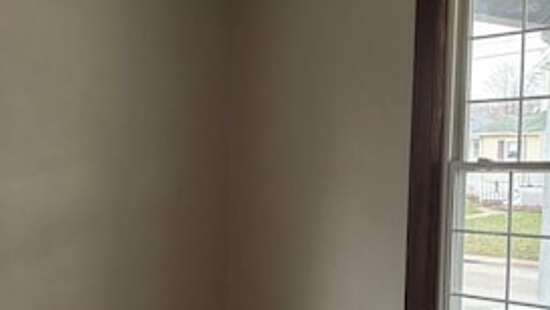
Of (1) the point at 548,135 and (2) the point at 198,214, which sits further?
(2) the point at 198,214

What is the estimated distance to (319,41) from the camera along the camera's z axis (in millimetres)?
4534

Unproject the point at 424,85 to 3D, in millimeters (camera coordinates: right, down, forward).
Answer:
(623, -289, 3993)

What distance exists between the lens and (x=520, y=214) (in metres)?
3.69

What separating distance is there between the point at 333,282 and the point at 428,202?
71 centimetres

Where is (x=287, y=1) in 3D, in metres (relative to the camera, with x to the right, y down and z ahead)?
(0.05, -0.78, 4.74)

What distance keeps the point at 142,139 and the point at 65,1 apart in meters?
0.80

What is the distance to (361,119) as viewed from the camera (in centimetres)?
429

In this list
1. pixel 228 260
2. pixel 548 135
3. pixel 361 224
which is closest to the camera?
pixel 548 135

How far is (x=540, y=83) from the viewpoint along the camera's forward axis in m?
3.66

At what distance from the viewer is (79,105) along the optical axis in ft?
14.7

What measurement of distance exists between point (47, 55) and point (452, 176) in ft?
6.49

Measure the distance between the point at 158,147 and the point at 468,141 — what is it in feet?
5.42

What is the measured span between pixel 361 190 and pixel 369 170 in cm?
10

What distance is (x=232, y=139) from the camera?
5.05 meters

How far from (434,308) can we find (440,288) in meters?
0.09

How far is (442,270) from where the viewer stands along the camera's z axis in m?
3.93

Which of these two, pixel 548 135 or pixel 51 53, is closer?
pixel 548 135

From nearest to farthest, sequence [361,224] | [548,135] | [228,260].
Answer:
[548,135], [361,224], [228,260]

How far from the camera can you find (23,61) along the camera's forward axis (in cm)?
428

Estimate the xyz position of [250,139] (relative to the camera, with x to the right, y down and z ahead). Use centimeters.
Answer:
(-13, -8, 494)

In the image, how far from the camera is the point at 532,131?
12.1 feet
